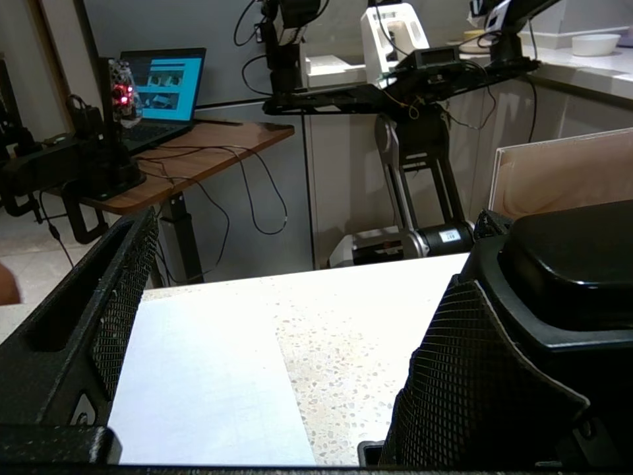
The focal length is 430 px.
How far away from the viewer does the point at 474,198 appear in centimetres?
170.7

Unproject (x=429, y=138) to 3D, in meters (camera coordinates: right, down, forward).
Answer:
(0.317, -0.279, 1.248)

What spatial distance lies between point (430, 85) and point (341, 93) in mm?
233

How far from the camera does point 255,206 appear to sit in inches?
65.62

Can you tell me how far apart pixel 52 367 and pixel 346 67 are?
5.305 feet

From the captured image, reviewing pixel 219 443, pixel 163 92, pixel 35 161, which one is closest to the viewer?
pixel 219 443

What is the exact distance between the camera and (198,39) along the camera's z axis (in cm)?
131.9

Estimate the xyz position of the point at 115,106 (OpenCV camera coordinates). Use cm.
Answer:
(-34.7, -22.6, 71.8)

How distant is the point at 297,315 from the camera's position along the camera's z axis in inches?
13.88

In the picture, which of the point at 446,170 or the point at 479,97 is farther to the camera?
the point at 479,97

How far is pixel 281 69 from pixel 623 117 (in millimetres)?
841

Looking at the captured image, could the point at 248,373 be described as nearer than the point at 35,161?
Yes

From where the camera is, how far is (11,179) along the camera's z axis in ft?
2.091

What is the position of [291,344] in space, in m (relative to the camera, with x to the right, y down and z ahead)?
(-0.019, 0.080, 0.322)

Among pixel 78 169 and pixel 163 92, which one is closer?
pixel 78 169

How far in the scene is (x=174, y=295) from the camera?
38.5 centimetres

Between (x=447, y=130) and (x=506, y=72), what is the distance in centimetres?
25.1

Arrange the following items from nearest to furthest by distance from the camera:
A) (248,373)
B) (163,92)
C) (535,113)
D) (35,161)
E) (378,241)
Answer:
(248,373), (35,161), (163,92), (535,113), (378,241)

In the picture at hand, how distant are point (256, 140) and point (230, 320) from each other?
0.732 metres

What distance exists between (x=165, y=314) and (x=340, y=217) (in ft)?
4.827

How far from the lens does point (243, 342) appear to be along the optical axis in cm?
32.4

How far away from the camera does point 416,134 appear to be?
123.0 centimetres

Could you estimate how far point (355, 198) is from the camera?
177.5 cm
